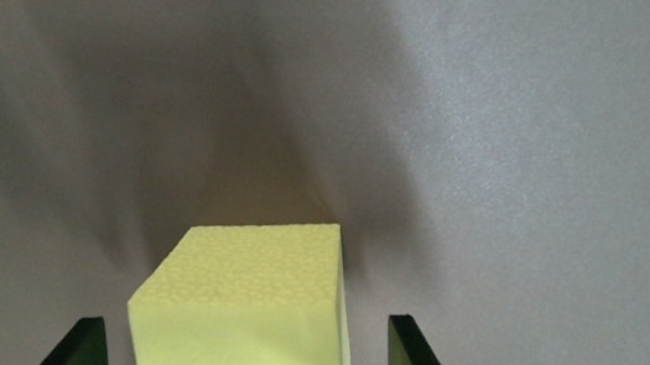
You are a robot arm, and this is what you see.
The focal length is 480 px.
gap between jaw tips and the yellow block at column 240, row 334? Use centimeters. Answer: The gap is 4.3 cm.
